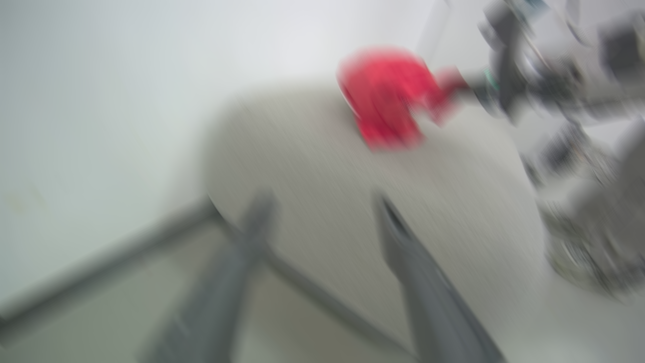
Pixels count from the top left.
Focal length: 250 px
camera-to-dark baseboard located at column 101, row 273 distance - 0.401 m
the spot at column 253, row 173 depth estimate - 0.385 m
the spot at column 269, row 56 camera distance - 0.482 m
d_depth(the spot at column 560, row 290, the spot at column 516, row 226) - 0.419 m
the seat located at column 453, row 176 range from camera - 0.329 m
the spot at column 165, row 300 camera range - 0.419 m
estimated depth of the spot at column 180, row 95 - 0.372 m
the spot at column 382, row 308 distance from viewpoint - 0.357 m
